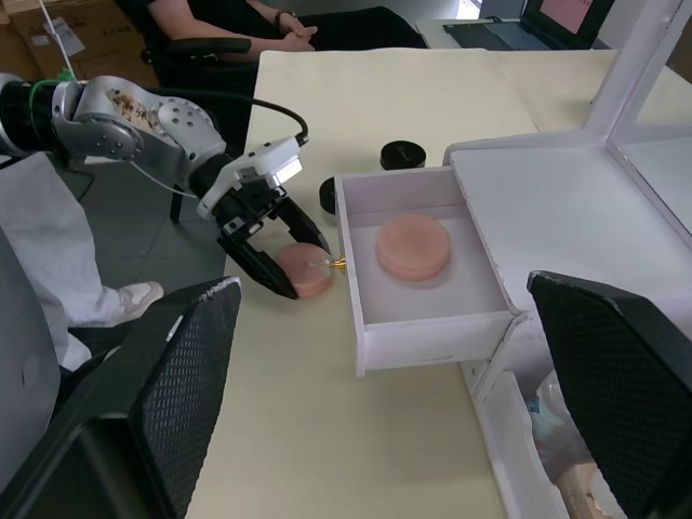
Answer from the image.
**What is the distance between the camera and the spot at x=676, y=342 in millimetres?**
~65mm

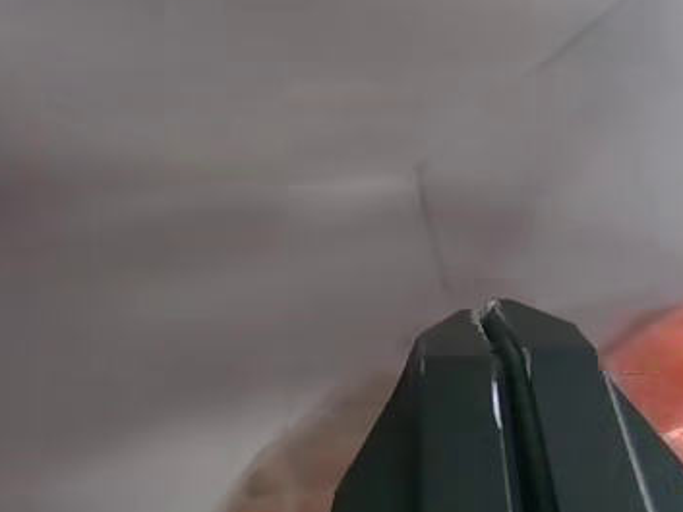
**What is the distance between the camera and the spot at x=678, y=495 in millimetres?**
~61mm

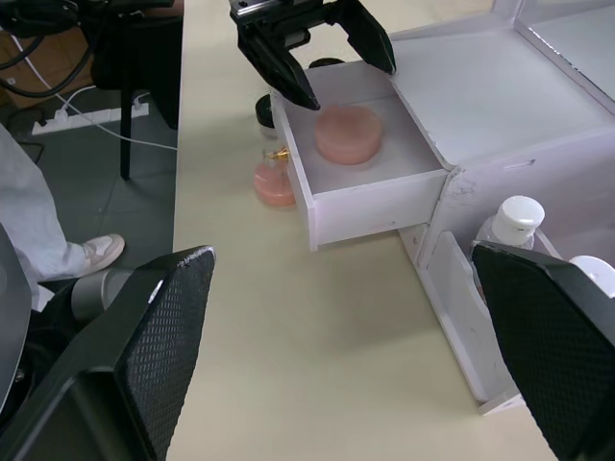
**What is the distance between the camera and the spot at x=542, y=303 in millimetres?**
~72mm

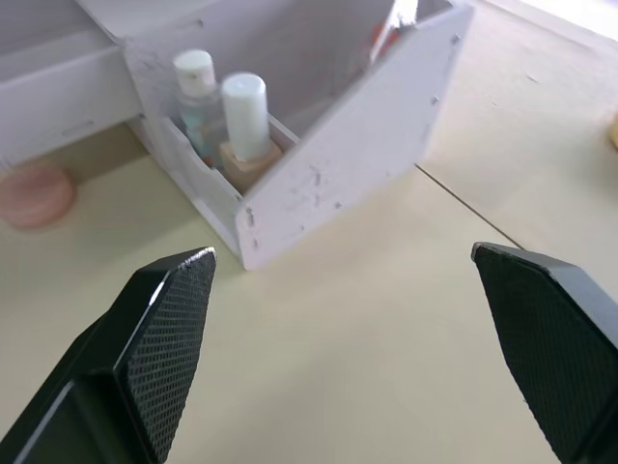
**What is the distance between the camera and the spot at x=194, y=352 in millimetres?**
~84mm

